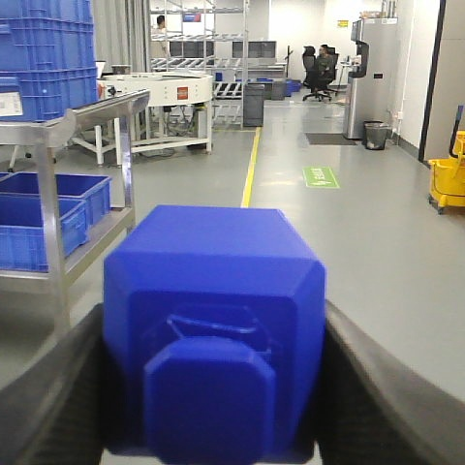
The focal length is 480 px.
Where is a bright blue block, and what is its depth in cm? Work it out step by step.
Pixel: (215, 277)
Edge pixels: (103, 333), (324, 337)
Size in pixels = √((324 - 103)² + (337 - 333)²) = 221 px
Real size ≈ 4.5 cm
Depth = focal length × real size / size in pixels = 480 × 4.5 / 221 = 9.8 cm
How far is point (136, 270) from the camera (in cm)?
9.4
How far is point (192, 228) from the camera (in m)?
0.115
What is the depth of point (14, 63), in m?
1.535
